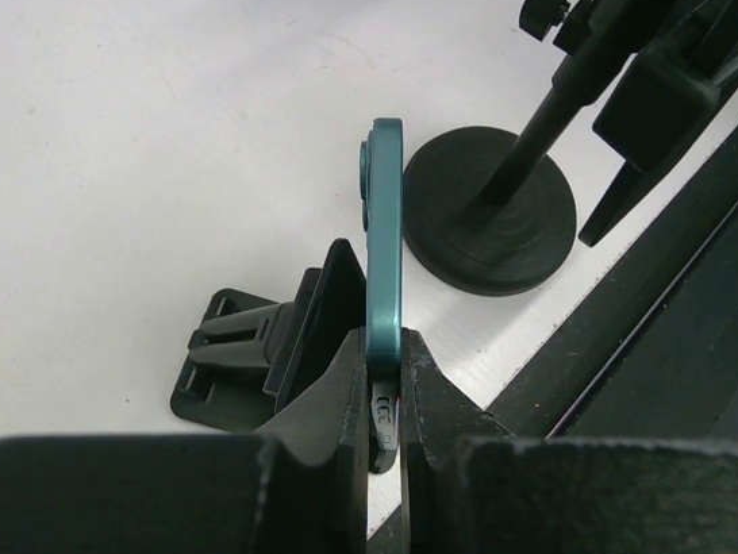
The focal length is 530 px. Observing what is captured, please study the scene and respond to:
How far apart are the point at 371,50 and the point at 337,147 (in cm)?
8.4

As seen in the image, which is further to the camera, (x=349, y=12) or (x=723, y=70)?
(x=349, y=12)

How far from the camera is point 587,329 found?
308mm

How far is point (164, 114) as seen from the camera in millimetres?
325

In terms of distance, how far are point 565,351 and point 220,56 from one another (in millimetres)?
283

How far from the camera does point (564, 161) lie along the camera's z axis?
1.146ft

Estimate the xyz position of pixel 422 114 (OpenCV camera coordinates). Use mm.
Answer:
(35, -107, 349)

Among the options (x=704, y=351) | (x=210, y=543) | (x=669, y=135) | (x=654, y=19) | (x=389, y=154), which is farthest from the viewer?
(x=704, y=351)

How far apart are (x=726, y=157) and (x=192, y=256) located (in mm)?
371

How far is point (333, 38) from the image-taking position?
363 millimetres

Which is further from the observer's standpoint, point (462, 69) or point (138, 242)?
point (462, 69)

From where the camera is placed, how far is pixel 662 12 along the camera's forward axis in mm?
168

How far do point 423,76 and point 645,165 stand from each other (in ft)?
0.77

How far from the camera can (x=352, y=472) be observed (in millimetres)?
70

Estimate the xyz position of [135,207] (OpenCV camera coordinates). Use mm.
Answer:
(-130, -39, 301)

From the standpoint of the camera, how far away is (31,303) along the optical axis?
0.28 meters

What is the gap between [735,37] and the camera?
0.12 m

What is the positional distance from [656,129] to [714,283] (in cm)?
23.2

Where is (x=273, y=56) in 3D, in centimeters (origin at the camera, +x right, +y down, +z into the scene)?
(-6.2, -14.5, 35.1)

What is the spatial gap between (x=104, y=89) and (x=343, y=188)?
0.16 meters

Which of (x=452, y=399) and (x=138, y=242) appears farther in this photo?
(x=138, y=242)

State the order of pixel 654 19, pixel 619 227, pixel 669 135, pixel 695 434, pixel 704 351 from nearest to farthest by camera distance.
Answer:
pixel 669 135
pixel 654 19
pixel 695 434
pixel 704 351
pixel 619 227

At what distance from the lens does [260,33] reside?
1.170 feet
